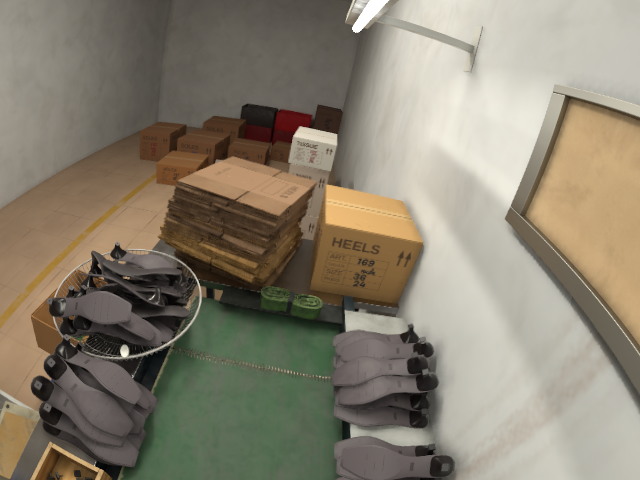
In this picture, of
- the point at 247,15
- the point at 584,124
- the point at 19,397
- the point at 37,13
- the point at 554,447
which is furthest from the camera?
the point at 247,15

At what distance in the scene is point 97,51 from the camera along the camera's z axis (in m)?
3.040

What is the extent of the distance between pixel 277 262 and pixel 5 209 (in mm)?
3264

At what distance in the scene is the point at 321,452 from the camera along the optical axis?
652 mm

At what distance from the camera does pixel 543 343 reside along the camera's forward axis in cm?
42.3

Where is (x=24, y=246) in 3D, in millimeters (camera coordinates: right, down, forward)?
(-2416, 53, 1863)

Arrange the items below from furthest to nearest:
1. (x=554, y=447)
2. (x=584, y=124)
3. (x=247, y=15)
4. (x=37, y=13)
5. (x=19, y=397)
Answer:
(x=247, y=15) > (x=37, y=13) > (x=19, y=397) > (x=584, y=124) > (x=554, y=447)

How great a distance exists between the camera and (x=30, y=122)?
2.314m

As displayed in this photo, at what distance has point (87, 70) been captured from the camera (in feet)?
9.833

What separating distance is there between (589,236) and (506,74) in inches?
19.26

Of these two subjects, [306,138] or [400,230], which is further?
[306,138]

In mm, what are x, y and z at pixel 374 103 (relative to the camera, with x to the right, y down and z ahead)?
(433, -1084, 2389)

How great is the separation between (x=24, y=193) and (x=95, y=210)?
3.765 ft

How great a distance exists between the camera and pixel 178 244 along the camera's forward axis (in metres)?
0.987

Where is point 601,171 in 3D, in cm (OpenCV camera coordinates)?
(41.3, -10.0, 34.0)

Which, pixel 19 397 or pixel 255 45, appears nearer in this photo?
pixel 19 397

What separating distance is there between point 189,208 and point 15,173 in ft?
10.286

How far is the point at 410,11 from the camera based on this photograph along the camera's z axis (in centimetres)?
161.6

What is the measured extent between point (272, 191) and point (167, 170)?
267.9 centimetres

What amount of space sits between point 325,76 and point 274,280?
5018 mm

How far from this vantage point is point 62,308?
608mm

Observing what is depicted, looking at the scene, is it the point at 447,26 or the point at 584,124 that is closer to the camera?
the point at 584,124

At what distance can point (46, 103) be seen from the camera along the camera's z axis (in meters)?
2.475
